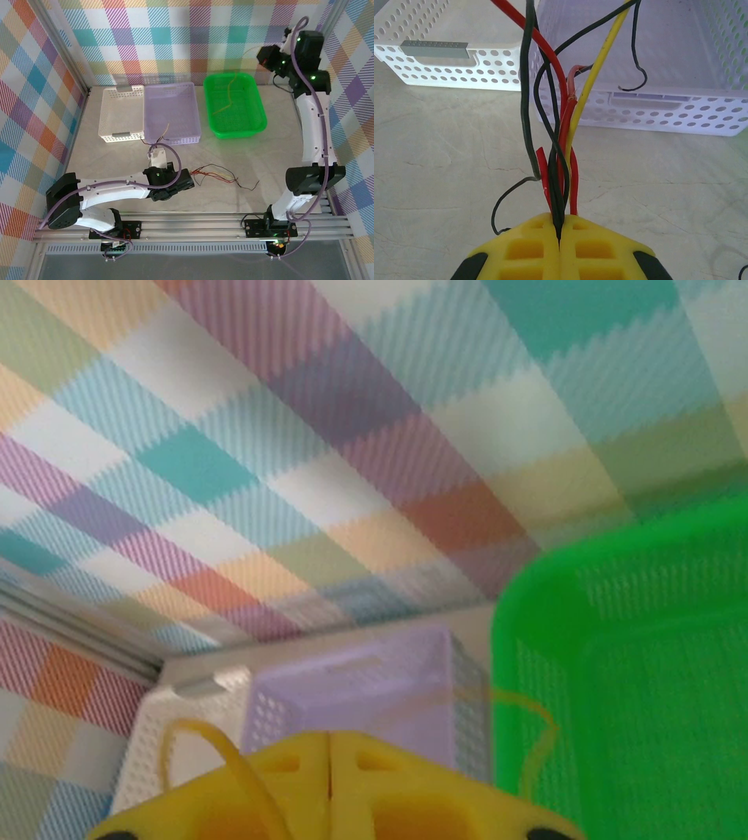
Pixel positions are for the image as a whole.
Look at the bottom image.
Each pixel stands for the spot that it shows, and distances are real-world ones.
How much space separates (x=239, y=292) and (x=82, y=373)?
16.6 cm

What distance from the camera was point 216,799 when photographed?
0.072 meters

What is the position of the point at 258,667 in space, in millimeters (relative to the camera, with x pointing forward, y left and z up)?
(850, 160, -147)

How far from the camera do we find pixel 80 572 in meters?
0.773

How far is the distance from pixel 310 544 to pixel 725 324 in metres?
0.399

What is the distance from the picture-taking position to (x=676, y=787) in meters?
0.473

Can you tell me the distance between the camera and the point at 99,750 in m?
0.919

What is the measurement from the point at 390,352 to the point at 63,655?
0.743 m

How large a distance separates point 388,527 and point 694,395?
10.83 inches

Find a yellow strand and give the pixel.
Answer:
(277, 827)

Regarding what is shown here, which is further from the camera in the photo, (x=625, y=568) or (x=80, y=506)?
(x=80, y=506)

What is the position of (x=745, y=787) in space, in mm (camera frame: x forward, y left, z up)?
(450, -253, -155)

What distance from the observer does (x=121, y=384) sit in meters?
0.470

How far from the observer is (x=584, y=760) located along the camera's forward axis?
1.681ft

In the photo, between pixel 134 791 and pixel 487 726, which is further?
pixel 134 791

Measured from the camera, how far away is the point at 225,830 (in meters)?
0.073

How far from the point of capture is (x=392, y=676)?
0.657 m
